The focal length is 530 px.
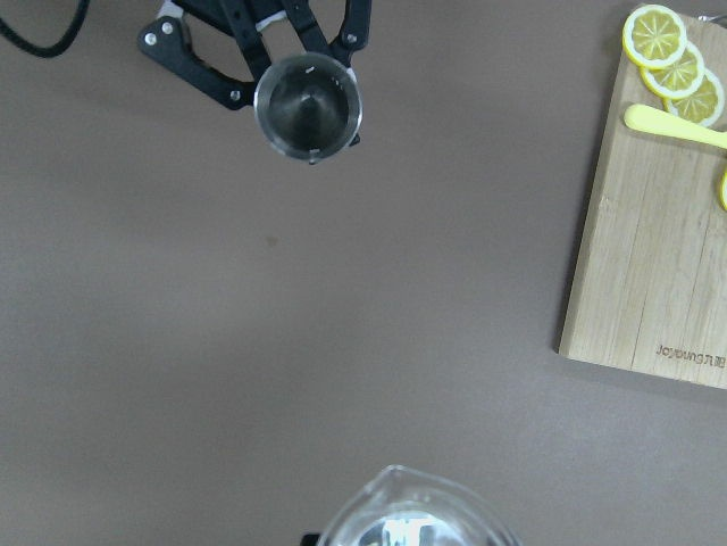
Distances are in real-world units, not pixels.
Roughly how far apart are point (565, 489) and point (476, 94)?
1.235 feet

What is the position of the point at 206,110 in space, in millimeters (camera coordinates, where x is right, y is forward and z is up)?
(-136, 452, 138)

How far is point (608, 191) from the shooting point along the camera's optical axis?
1.554ft

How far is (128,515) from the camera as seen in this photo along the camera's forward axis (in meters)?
0.454

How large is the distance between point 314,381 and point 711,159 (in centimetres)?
41.7

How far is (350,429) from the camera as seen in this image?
1.551 ft

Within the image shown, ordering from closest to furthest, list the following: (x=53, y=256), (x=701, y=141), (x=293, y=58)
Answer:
(x=293, y=58) < (x=53, y=256) < (x=701, y=141)

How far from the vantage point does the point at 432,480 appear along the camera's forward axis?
1.573 feet

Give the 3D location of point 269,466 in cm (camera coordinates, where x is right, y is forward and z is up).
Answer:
(-8.4, 46.6, -17.3)

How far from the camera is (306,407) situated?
1.536 feet

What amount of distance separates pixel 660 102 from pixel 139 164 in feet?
1.525

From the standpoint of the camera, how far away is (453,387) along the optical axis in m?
0.482

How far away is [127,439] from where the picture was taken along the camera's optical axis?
0.452 m

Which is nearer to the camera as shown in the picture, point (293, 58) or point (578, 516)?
point (293, 58)

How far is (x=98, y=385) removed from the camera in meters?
0.449

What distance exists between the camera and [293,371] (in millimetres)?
466

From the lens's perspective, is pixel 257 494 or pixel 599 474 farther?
pixel 599 474

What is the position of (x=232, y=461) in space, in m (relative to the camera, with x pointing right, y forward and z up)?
(-0.117, 0.462, -0.167)

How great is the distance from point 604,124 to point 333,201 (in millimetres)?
264

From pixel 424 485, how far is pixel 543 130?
0.343 meters

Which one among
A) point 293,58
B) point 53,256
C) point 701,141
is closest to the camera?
point 293,58

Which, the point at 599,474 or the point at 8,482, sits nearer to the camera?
the point at 8,482

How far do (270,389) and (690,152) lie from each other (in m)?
0.437
